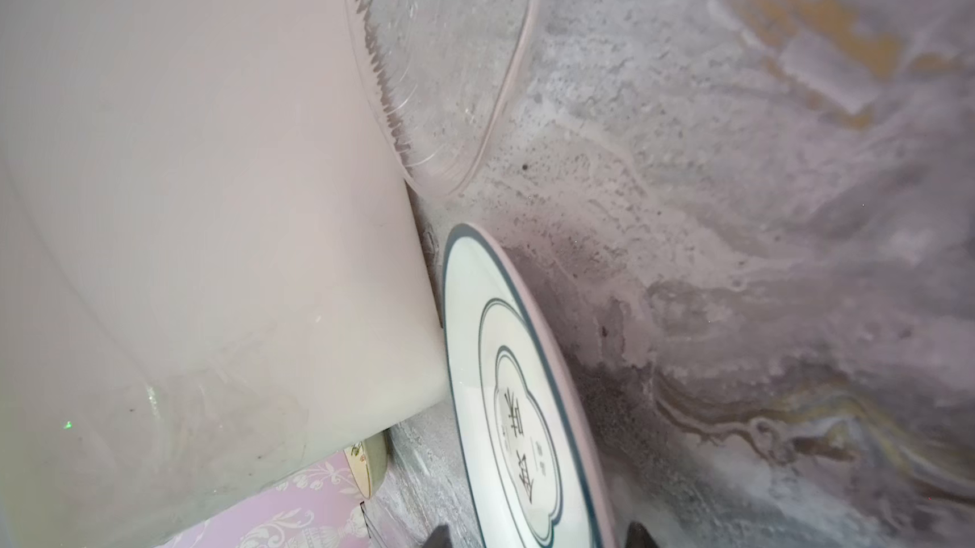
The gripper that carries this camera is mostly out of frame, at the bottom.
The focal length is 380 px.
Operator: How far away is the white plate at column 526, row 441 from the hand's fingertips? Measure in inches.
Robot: 2.3 inches
